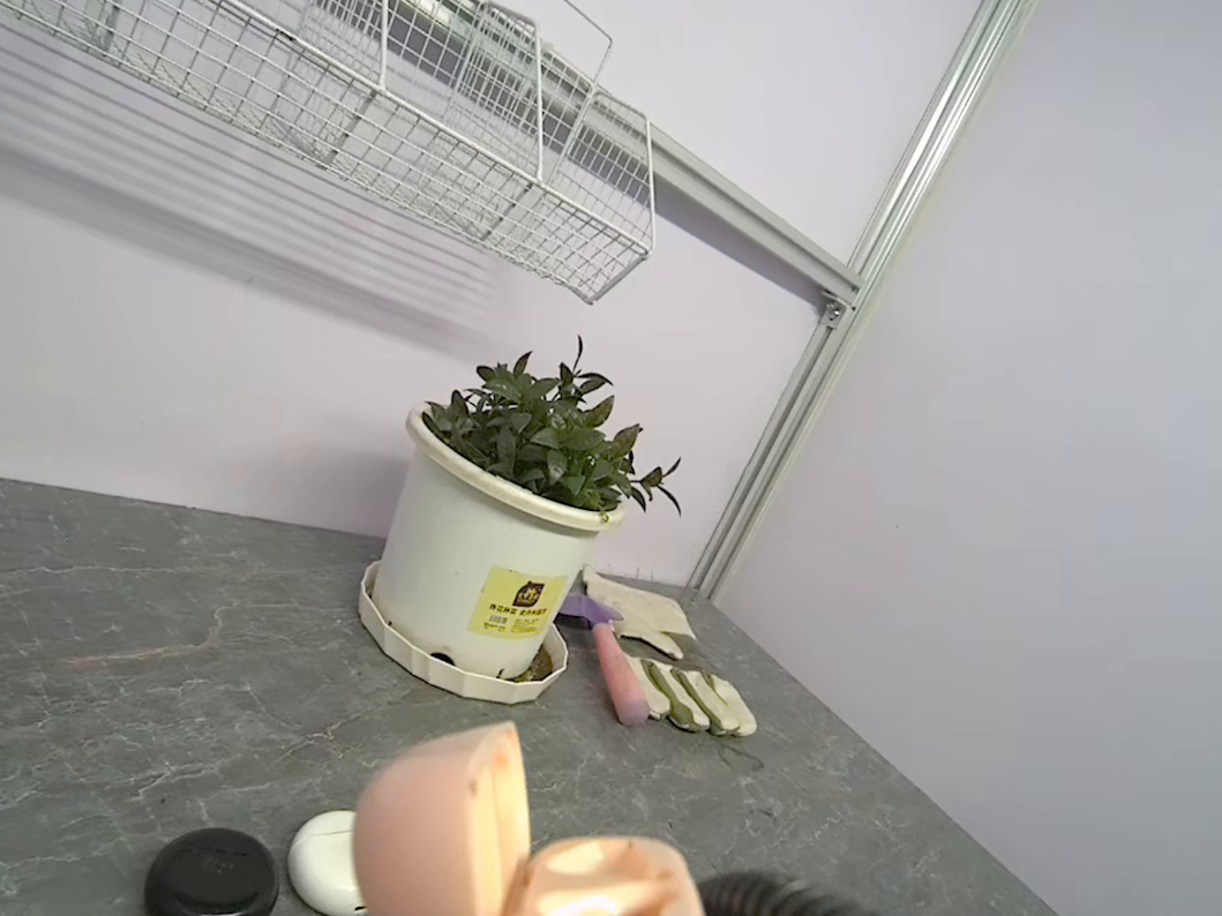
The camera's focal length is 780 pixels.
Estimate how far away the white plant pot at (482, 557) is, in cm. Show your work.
Actual span ≈ 13.2 cm
Edge pixels: (424, 651), (508, 481)
Span in the image = √((508 − 424)² + (651 − 481)²) = 190 px
Depth = focal length × actual span ÷ span in the image = 780 × 13.2 ÷ 190 = 54.2 cm
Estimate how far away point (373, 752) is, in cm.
44.4
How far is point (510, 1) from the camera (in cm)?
58.3
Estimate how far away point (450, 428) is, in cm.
54.6
